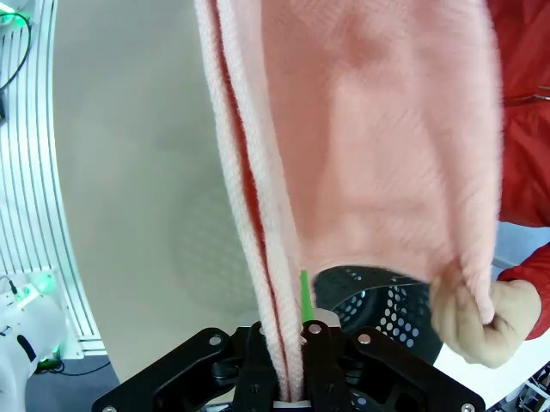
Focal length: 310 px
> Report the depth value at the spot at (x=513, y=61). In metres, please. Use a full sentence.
Measured from the camera, the spot at (x=513, y=61) is 0.263 m away.
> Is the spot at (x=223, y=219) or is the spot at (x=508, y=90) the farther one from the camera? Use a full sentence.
Between the spot at (x=223, y=219) and the spot at (x=508, y=90), the object deeper in the scene is the spot at (x=223, y=219).
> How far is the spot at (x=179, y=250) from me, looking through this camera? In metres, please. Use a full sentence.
From the viewpoint of this photo, the spot at (x=179, y=250) is 0.496 m away.
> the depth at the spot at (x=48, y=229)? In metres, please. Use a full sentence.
The depth of the spot at (x=48, y=229) is 0.562 m.
